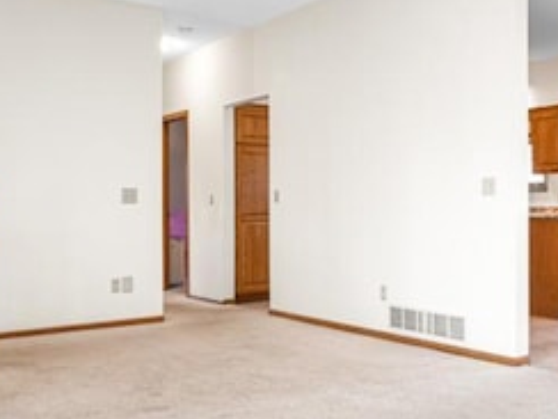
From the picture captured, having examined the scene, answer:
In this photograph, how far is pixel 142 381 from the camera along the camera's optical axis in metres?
4.39

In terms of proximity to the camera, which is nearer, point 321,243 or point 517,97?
point 517,97

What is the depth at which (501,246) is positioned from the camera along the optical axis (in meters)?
4.47

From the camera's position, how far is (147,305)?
21.8 feet

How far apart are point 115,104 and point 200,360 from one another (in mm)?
2616

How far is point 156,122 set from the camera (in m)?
6.67

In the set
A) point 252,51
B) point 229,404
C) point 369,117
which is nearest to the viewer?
point 229,404

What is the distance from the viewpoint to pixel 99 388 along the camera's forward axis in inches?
168

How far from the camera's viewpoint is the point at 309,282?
640 centimetres

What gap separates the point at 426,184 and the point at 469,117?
2.02 ft

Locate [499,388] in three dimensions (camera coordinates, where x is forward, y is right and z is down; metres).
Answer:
(3.90, 1.20, 0.97)

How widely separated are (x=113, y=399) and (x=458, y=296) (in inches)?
88.4

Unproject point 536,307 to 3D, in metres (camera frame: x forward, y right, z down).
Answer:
(6.51, 2.36, 0.90)

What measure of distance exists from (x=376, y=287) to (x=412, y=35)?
192 cm

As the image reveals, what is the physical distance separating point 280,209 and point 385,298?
167cm

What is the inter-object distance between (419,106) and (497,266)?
52.5 inches

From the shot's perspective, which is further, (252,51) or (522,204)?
(252,51)

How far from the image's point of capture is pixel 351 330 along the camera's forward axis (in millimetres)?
5836

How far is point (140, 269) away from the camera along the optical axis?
21.7ft

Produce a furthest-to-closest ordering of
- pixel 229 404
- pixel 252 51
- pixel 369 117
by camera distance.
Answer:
pixel 252 51 → pixel 369 117 → pixel 229 404

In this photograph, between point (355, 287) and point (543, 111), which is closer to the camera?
point (355, 287)

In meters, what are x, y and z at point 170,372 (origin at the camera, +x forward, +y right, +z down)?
(4.60, -0.62, 0.97)

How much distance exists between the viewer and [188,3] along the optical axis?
6555 millimetres
